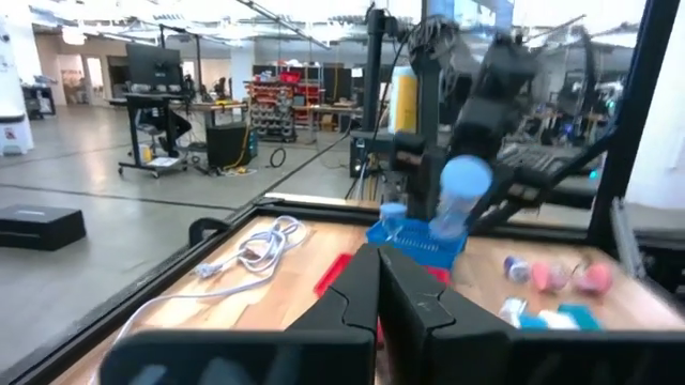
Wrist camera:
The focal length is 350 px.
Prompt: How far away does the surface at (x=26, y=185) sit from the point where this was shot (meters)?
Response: That's 3.441 m.

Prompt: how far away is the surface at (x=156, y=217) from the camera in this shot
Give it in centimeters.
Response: It's roughly 288.0 cm from the lens.

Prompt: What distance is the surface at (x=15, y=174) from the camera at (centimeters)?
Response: It's about 375.8 cm away.

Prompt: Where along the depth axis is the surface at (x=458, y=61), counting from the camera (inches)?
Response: About 19.4 in from the camera.

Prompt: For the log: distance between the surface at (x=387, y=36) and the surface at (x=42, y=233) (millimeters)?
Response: About 2546 mm, straight-line.

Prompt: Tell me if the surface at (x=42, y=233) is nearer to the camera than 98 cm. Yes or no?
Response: no

